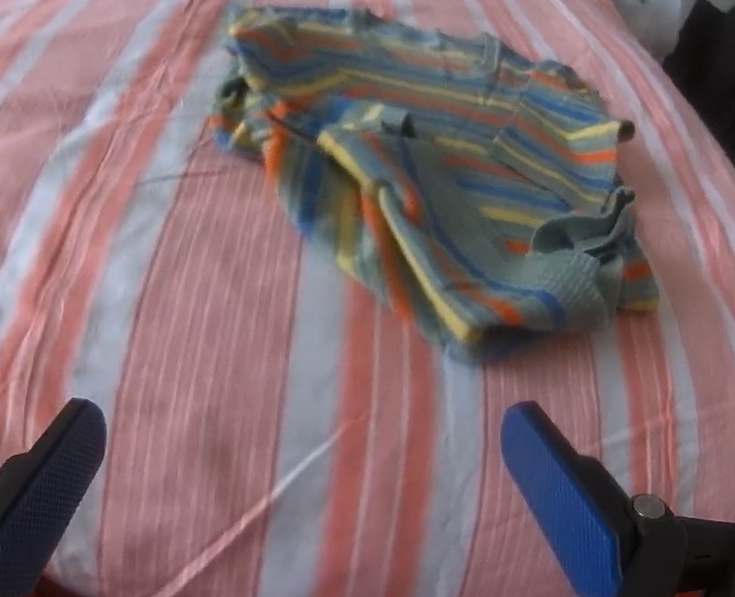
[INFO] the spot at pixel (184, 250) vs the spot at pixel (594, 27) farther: The spot at pixel (594, 27).
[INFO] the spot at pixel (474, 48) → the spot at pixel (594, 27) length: 338 mm.
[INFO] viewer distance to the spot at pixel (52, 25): 338 mm.
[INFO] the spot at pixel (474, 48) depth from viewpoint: 462 mm.
